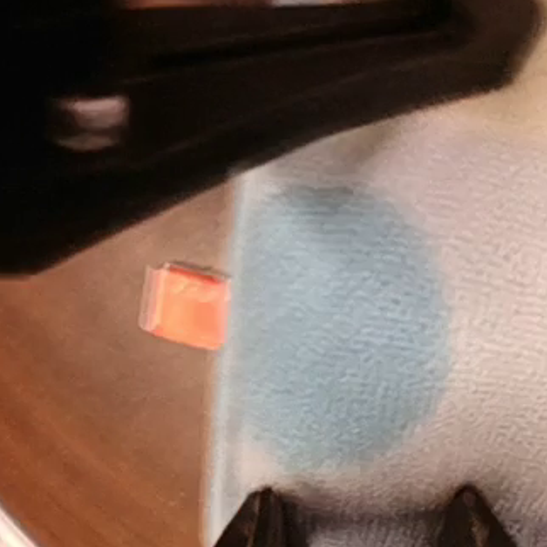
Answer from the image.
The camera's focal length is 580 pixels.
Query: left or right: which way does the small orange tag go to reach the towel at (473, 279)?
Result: Right.
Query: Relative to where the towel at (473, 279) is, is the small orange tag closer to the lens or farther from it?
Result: Farther.
